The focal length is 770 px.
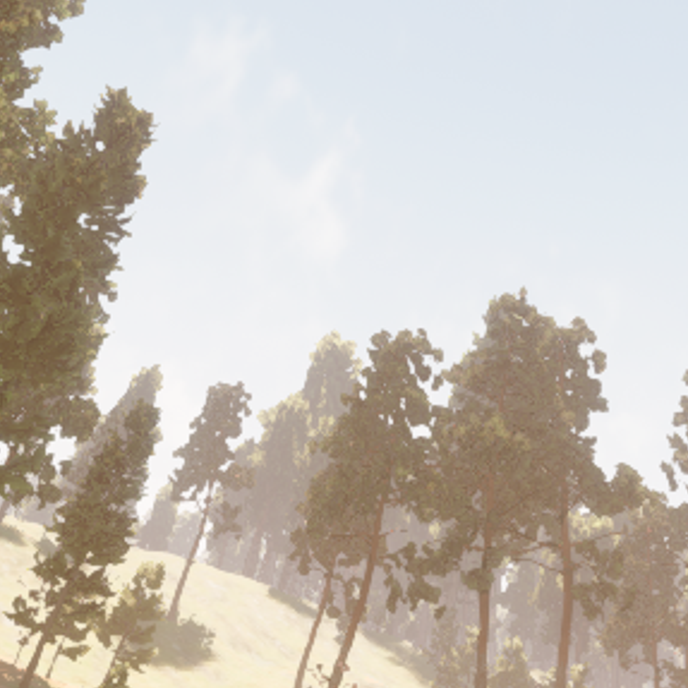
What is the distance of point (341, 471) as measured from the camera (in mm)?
54541

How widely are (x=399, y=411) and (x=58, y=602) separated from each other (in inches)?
956

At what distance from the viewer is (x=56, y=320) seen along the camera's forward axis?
41.7 metres

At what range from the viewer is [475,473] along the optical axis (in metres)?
59.6

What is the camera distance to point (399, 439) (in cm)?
5692

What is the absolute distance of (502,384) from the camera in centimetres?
6124

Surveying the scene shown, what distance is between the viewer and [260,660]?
273 ft

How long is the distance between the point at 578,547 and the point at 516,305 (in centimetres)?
1929

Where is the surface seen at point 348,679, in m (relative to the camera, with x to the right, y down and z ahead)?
(0.91, 33.80, 84.75)

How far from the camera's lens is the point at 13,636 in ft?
208

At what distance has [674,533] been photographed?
256 ft

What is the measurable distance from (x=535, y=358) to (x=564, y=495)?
1176 cm

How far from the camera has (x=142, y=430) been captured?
48.6m

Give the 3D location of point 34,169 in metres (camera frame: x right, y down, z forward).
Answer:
(-18.52, -10.88, 46.32)

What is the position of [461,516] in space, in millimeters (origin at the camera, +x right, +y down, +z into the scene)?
(8309, 11410, 54476)

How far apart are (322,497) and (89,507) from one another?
1833 cm

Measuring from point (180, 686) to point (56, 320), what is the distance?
39106 millimetres

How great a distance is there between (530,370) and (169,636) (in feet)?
140
